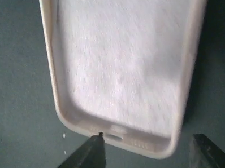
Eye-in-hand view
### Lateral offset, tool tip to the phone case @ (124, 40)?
Left 0.012 m

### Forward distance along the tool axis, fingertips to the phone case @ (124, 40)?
Roughly 0.034 m

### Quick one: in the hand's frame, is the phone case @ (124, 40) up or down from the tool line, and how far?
Up 0.036 m

